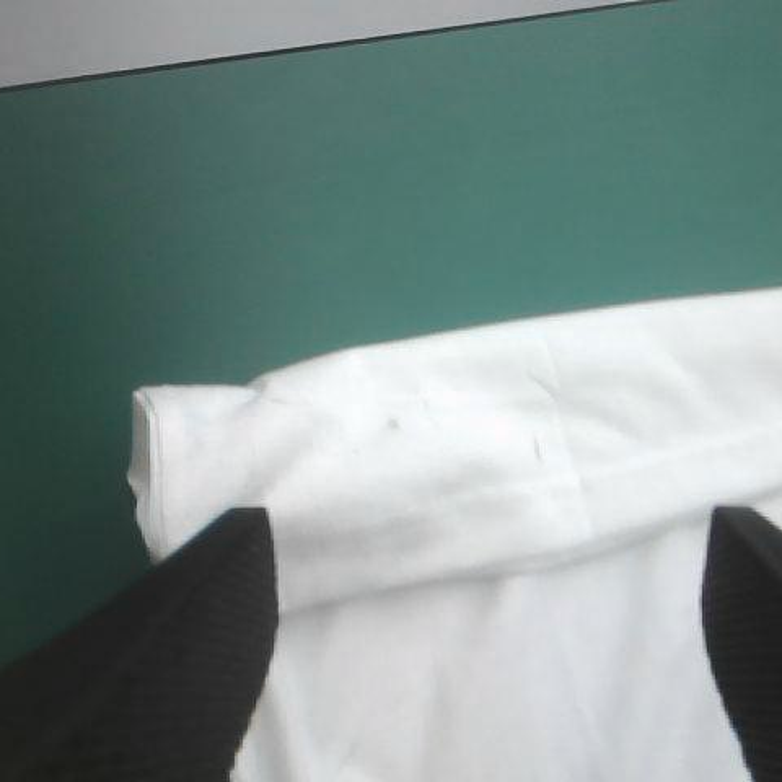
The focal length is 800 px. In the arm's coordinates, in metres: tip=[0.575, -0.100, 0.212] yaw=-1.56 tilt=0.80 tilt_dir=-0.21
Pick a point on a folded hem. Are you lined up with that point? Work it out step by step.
Folded hem: pixel (544, 442)
Spot straight below the gripper: (402, 636)
Gap right in the image ≈ 0.046 m
Gap up in the image ≈ 0.060 m
Image right, in the arm's axes = (cos(yaw), sin(yaw)) = (cos(-1.56), sin(-1.56)) = (0.011, -1.000)
Image up, in the arm's axes = (-sin(yaw), cos(yaw)) = (1.000, 0.011)
Move = gap right × image right + gap up × image up = 0.046 × (0.011, -1.000) + 0.060 × (1.000, 0.011) = (0.061, -0.045) m
Goal = tip + move = (0.575, -0.100) + (0.061, -0.045) = (0.636, -0.145) m
Distance to move = √(0.061² + (-0.045)²) = 0.076 m
Lined up (within 0.02 m)? 0.076 ≥ 0.02, so no
